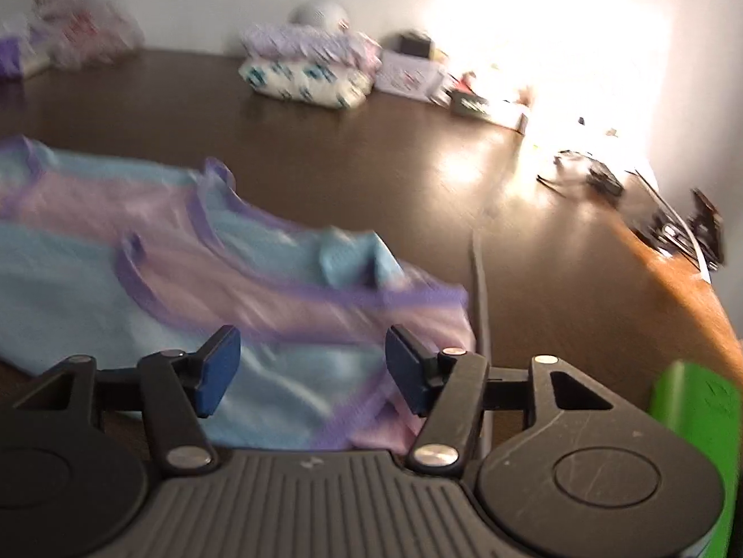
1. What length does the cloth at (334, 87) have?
17.5 centimeters
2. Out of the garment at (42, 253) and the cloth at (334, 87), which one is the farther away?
the cloth
